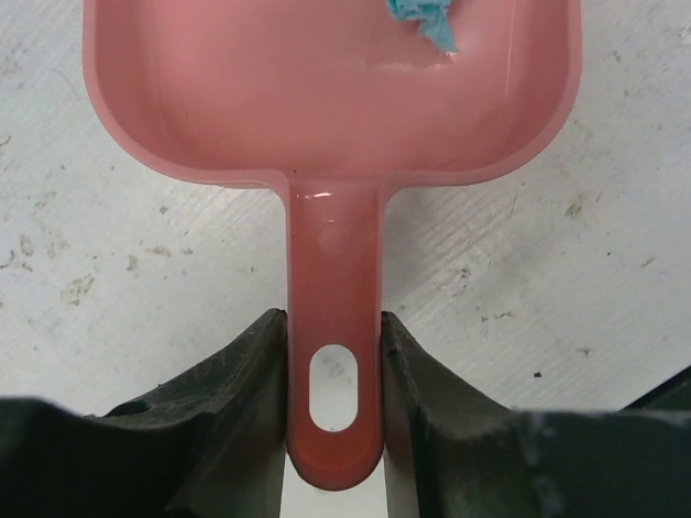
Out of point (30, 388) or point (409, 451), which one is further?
point (30, 388)

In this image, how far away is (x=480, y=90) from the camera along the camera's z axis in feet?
0.546

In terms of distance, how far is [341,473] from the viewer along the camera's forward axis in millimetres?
120

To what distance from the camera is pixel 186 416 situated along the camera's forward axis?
0.066 meters

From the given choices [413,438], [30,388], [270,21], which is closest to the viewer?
[413,438]

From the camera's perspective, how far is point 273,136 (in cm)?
16.5

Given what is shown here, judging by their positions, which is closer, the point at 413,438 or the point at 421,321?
the point at 413,438

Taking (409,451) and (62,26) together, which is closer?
(409,451)

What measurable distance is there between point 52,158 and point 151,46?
0.324 feet

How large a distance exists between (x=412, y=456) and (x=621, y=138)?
0.599 ft

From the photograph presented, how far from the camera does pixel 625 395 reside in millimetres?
230

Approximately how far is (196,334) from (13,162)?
0.120 metres

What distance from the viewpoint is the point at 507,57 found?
6.50 inches

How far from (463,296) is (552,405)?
7.4cm

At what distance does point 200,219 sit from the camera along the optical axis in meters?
0.227

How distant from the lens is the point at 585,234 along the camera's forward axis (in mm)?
212

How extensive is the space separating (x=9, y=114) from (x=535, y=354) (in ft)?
0.898

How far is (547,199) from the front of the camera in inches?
8.23

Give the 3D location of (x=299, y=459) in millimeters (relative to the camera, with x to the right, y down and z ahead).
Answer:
(-12, 52, 122)

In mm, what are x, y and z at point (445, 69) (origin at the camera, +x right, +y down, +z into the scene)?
(35, -66, 167)

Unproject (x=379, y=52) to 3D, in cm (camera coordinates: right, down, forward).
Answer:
(1.2, -7.2, 16.6)

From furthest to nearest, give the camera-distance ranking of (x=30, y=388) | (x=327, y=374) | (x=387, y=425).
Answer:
(x=30, y=388), (x=327, y=374), (x=387, y=425)

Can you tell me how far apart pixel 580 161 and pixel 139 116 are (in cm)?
17.4
